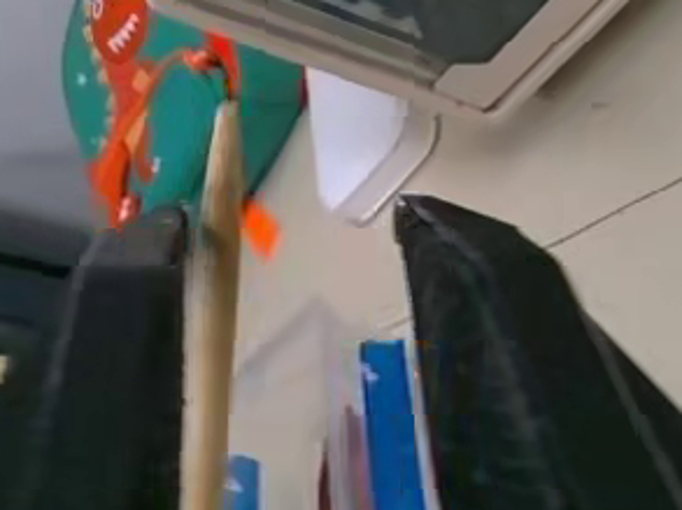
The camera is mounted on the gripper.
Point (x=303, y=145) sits 27 inches from the camera.
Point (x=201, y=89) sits 27 inches from the camera.
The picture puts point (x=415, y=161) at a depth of 21 inches.
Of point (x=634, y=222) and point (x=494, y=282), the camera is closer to point (x=494, y=282).
